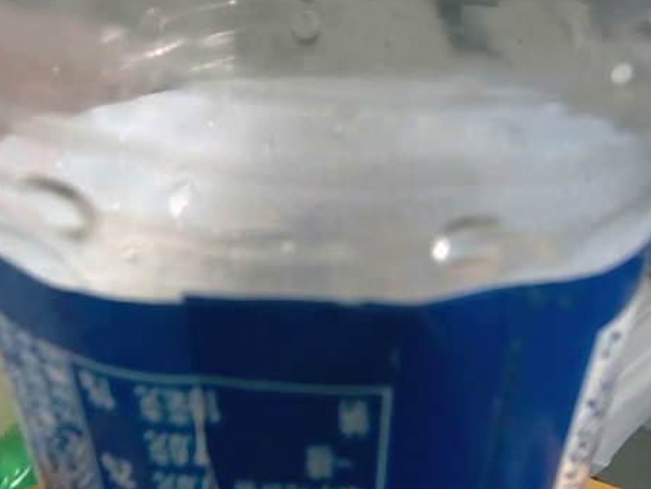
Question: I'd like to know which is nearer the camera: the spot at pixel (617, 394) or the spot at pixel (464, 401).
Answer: the spot at pixel (464, 401)

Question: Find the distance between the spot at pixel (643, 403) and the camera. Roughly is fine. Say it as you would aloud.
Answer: fifteen inches

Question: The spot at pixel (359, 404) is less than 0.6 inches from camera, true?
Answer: no

